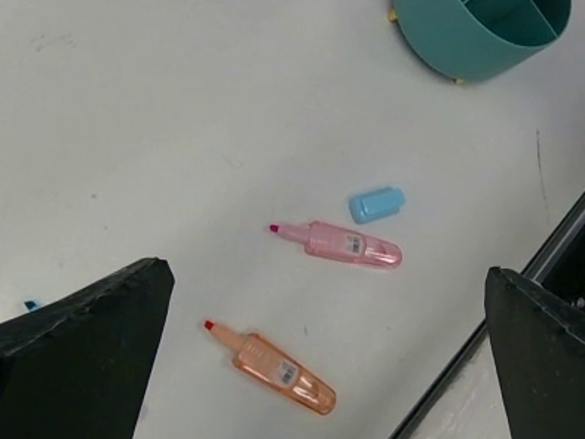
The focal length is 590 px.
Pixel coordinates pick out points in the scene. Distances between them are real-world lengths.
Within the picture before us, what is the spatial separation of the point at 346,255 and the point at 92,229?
0.608 ft

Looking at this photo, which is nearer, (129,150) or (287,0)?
(129,150)

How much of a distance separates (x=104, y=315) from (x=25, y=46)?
35.8cm

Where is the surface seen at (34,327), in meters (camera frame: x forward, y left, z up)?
(0.101, 0.043, -0.018)

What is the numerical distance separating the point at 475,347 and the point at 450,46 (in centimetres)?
26.3

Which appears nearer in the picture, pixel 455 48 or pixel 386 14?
pixel 455 48

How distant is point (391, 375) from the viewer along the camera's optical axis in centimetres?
46.4

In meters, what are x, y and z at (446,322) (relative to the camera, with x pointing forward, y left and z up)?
(0.494, -0.133, -0.089)

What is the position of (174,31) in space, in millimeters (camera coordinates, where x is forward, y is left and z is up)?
(456, 90, 145)

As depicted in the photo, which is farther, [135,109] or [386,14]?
[386,14]

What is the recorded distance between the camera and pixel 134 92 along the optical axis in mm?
434

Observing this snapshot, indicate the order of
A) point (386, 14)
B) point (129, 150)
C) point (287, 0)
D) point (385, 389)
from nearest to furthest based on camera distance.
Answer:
point (129, 150)
point (385, 389)
point (287, 0)
point (386, 14)

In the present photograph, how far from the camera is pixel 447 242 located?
512 millimetres

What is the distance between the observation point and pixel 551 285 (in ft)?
1.750

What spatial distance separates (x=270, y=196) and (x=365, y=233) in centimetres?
8.7

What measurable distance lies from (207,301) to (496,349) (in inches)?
12.18

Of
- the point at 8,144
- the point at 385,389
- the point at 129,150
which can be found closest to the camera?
the point at 8,144

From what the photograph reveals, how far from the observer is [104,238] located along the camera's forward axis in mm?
406

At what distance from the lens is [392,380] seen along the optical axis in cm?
46.4

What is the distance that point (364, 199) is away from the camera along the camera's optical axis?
1.551ft

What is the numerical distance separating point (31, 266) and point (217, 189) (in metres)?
0.134

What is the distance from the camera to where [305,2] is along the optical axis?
0.507 meters

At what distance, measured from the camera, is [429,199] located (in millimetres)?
514
